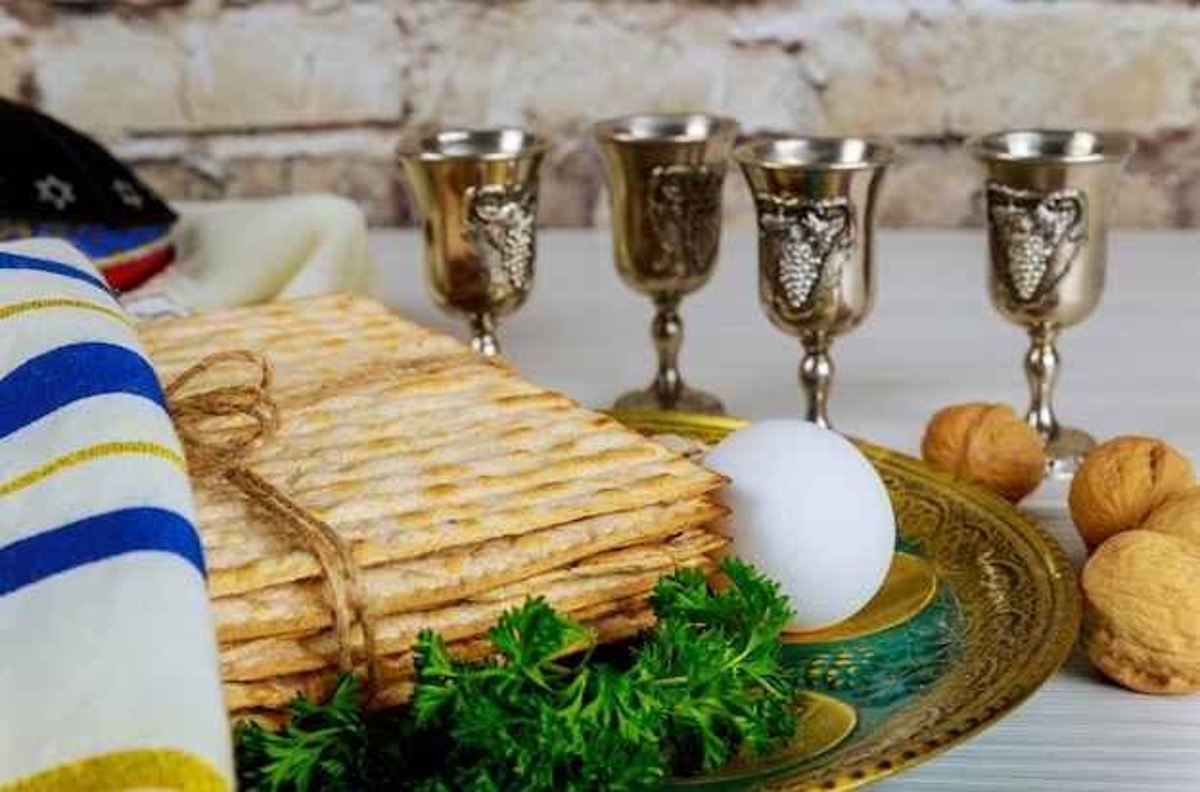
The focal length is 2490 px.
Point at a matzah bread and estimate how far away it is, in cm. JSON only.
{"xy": [418, 495], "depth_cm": 64.4}
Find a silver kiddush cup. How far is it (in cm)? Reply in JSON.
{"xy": [1049, 250], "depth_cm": 83.2}
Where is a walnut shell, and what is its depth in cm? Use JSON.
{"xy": [986, 447], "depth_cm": 78.9}
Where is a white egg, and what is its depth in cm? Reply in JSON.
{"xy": [806, 516], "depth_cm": 68.0}
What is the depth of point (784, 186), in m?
0.819
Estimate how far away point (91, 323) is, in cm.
66.4
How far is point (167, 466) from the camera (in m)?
0.603
